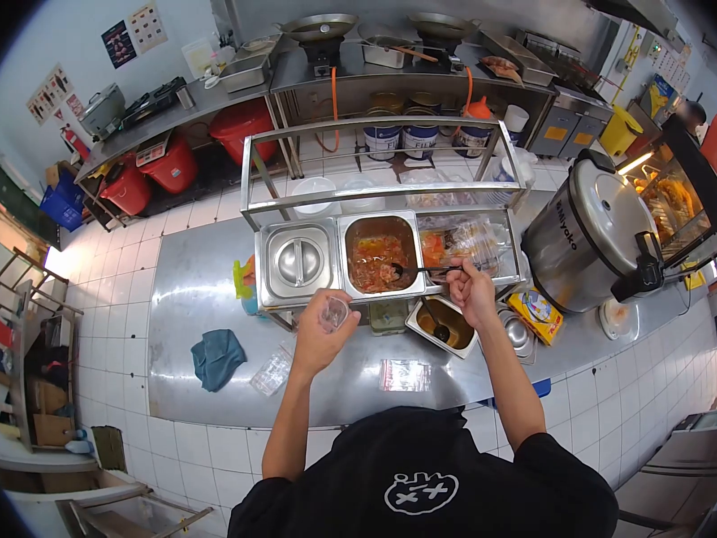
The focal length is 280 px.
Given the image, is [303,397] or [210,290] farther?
[210,290]

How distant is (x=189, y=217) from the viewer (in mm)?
2068

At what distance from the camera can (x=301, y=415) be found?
15.26 inches

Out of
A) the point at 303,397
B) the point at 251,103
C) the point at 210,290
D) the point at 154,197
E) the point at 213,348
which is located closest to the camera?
the point at 303,397

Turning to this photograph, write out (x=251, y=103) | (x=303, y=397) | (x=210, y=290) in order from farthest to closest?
(x=251, y=103) > (x=210, y=290) > (x=303, y=397)

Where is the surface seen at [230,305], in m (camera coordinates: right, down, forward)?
(-0.401, 0.112, 0.791)

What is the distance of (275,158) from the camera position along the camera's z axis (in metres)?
1.94

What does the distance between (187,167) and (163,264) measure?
1.55 m

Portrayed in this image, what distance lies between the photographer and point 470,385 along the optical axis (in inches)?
58.18

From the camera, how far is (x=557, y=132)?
170.5cm

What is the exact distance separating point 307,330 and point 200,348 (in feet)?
1.82

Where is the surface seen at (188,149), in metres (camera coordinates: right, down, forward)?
(-1.480, -1.041, 1.893)

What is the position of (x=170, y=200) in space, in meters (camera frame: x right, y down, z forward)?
(-1.730, -0.644, 2.044)

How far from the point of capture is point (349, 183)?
0.81m

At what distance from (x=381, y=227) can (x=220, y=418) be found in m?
0.71

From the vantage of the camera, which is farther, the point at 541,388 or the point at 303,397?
the point at 541,388

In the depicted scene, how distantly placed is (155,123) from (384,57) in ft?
6.01

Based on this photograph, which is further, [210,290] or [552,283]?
[210,290]

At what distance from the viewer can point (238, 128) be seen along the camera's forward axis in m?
1.73

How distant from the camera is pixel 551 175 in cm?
211.0

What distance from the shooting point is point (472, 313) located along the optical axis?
471 mm

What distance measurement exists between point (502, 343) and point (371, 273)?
0.32 m

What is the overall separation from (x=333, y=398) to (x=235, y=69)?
1919 mm
